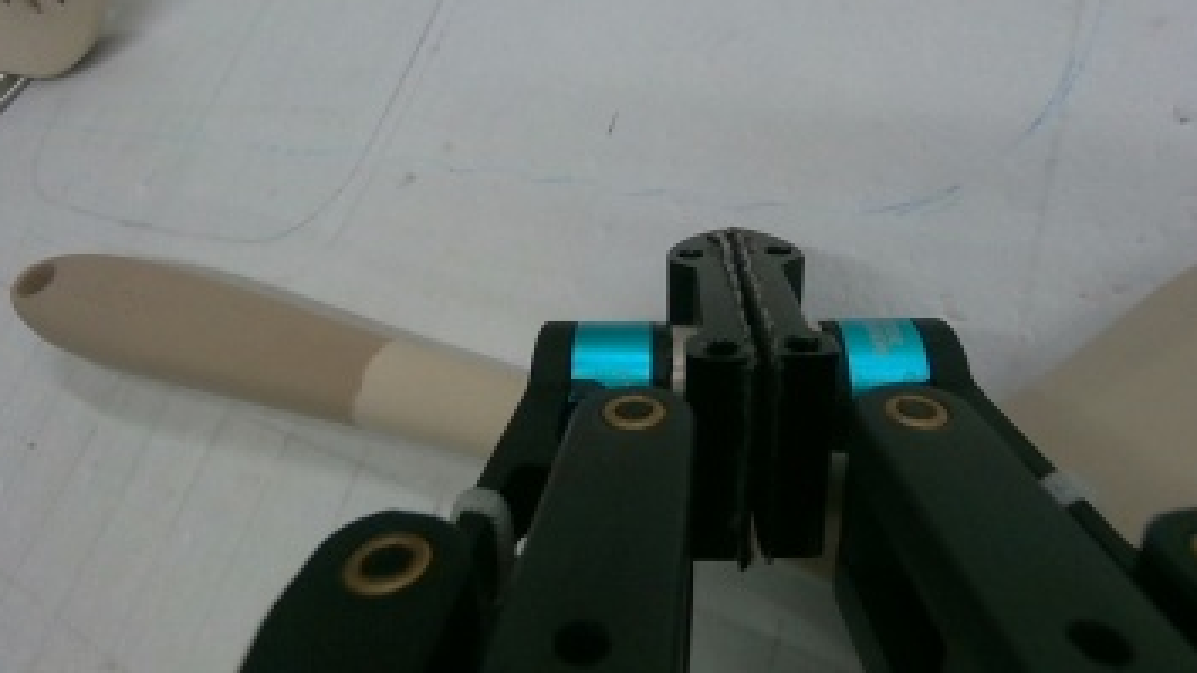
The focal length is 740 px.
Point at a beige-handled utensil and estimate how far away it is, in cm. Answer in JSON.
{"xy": [180, 326], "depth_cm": 14.6}
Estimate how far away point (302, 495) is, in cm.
13.2
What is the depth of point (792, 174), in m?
0.12
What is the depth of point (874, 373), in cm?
7.5
